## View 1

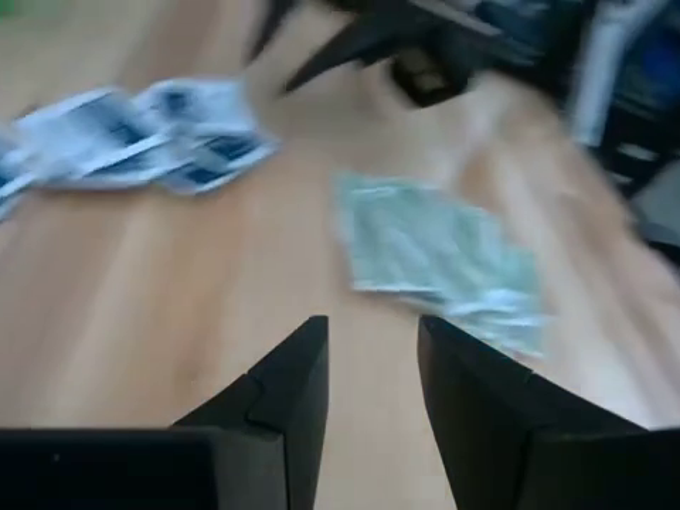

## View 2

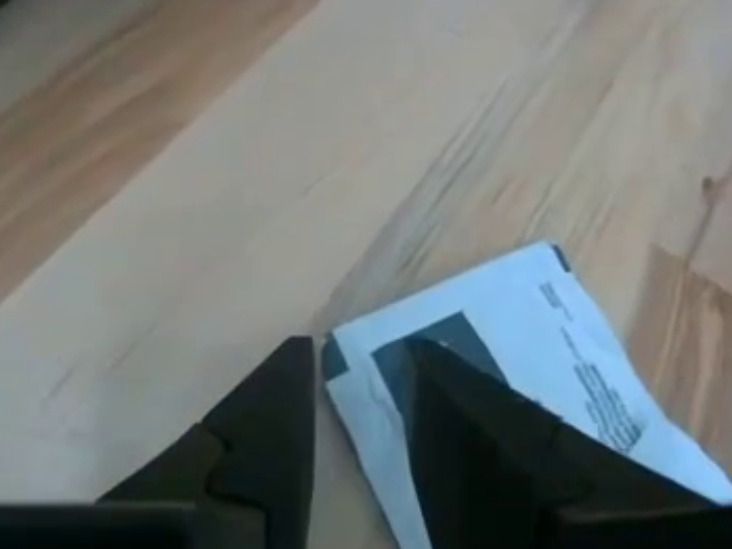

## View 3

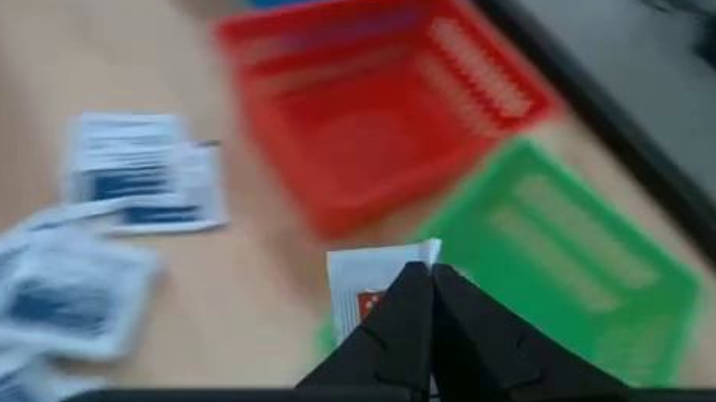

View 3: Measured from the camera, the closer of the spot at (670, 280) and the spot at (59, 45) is the spot at (670, 280).
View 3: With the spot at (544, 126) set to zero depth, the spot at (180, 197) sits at -10.4 centimetres.
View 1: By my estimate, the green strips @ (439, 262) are 21.7 centimetres from the camera.
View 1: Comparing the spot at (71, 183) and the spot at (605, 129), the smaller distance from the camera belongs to the spot at (71, 183).
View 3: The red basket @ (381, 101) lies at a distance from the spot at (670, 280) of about 18.5 centimetres.
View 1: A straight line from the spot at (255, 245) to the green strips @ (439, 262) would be 8.6 centimetres long.
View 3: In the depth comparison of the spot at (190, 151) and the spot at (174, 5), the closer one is the spot at (190, 151).
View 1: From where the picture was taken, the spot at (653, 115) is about 58.4 centimetres away.
